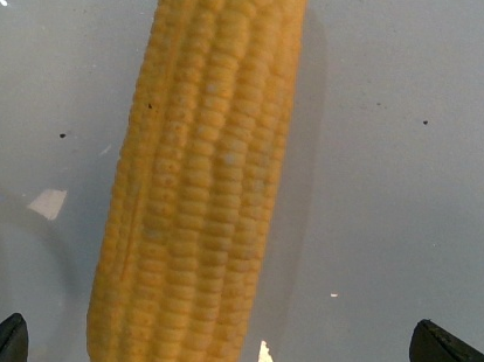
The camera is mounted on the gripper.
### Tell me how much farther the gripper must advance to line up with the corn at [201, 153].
4.0 cm.

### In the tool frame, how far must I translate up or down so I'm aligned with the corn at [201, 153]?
2.6 cm up.

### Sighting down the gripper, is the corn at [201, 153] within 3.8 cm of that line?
Yes.

